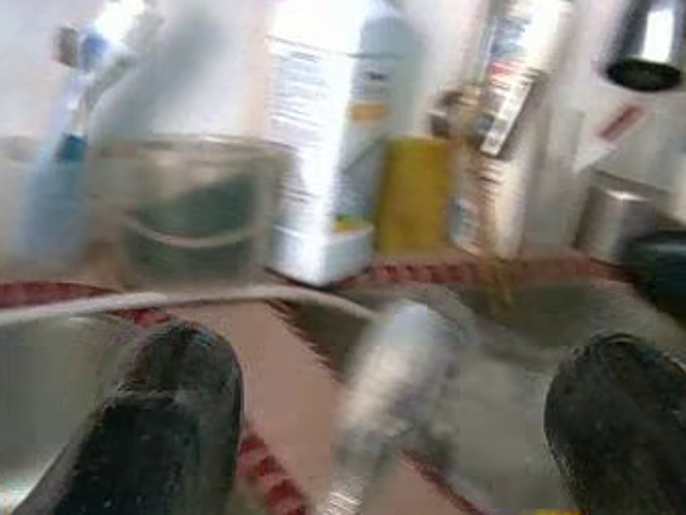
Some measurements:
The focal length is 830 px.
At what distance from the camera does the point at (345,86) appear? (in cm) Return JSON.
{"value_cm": 54.3}
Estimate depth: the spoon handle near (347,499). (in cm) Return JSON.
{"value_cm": 17.5}
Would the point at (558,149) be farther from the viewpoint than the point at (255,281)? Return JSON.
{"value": true}
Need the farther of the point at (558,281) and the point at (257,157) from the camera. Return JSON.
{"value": "point at (558,281)"}
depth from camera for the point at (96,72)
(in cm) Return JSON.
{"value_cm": 48.3}
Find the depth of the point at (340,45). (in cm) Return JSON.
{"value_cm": 53.7}
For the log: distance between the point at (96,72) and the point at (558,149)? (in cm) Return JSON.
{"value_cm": 45.6}
